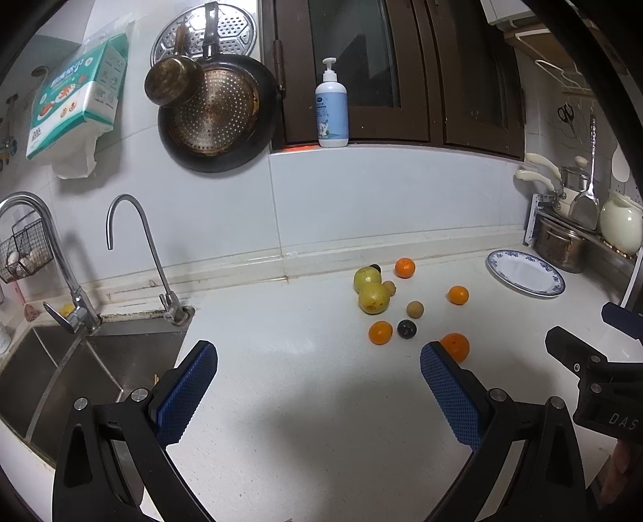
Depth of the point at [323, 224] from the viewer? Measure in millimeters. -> 468 mm
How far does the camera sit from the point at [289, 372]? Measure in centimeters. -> 28.5 cm
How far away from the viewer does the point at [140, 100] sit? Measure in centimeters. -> 28.5 cm
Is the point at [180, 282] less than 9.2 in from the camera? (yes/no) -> No
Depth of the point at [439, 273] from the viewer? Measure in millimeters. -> 459 mm
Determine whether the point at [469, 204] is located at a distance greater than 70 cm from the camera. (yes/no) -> No
